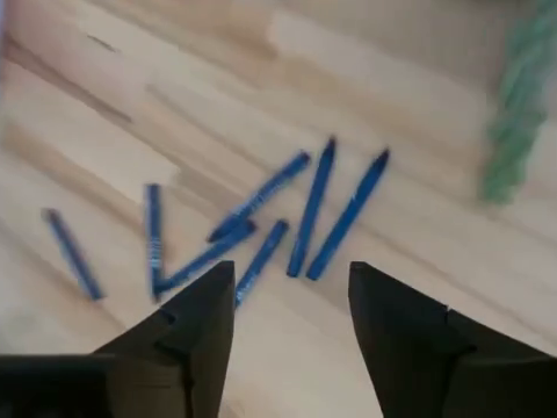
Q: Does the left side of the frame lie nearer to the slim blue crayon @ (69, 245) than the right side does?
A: yes
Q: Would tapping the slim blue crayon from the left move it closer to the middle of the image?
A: yes
